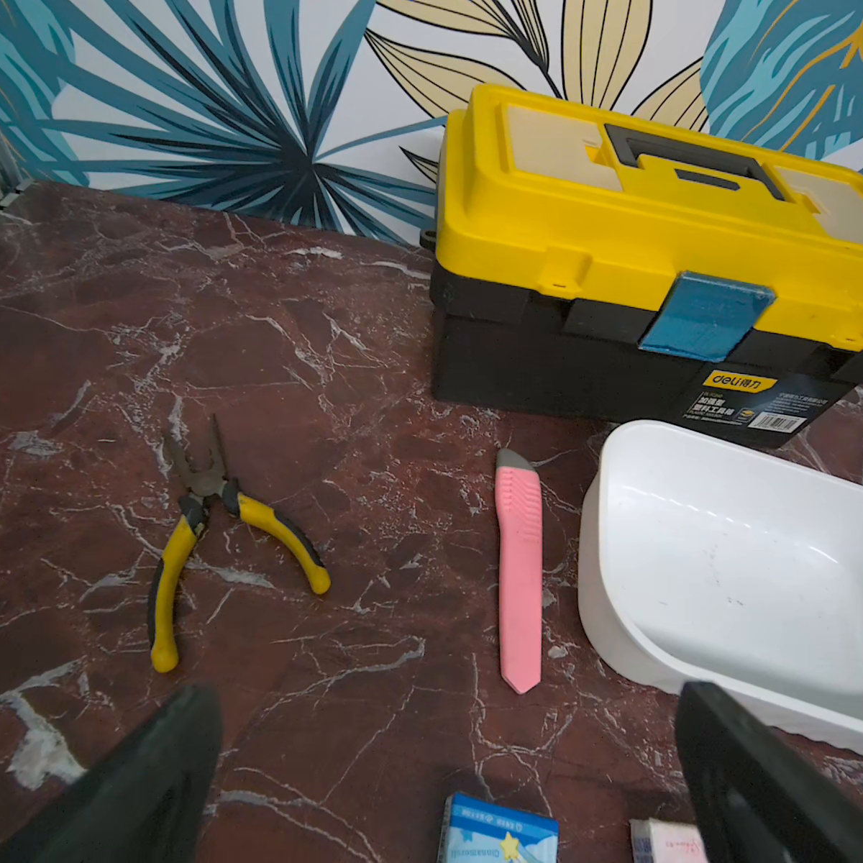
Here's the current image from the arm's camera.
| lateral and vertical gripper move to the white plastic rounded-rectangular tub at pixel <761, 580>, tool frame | 235 mm right, 168 mm down |
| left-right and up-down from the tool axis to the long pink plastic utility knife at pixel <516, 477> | 53 mm right, 105 mm down |
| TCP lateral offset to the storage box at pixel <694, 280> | 152 mm right |
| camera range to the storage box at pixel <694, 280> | 295 mm |
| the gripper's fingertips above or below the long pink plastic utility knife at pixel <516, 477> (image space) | below |
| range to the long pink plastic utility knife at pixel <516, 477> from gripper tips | 271 mm |
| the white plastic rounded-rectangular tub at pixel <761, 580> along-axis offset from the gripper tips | 211 mm |
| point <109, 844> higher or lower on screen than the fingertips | lower |
